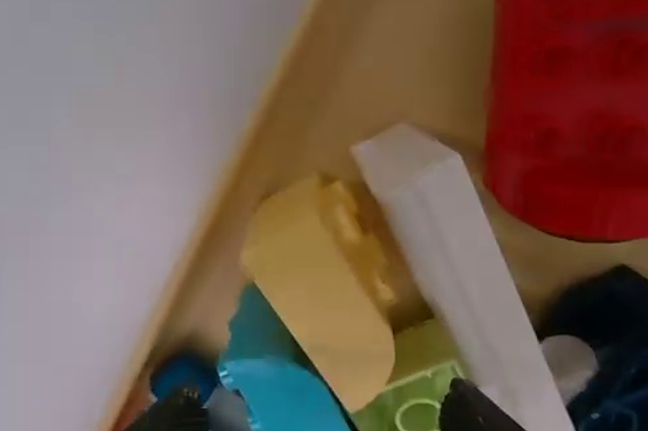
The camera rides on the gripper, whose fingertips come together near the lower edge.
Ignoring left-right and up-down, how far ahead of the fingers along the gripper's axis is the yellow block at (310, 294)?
0.021 m
